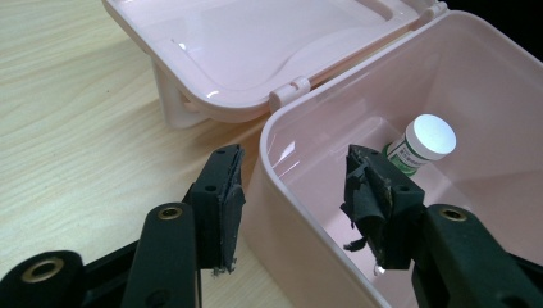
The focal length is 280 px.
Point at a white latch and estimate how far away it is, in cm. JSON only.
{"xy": [283, 95], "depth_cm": 12.3}
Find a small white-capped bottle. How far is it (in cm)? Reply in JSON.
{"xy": [427, 143], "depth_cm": 23.3}
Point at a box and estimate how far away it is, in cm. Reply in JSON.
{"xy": [436, 64], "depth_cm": 23.9}
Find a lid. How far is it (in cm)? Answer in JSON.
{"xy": [232, 48], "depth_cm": 18.6}
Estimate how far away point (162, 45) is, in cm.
14.9
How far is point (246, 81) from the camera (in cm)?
16.7
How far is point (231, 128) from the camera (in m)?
0.27
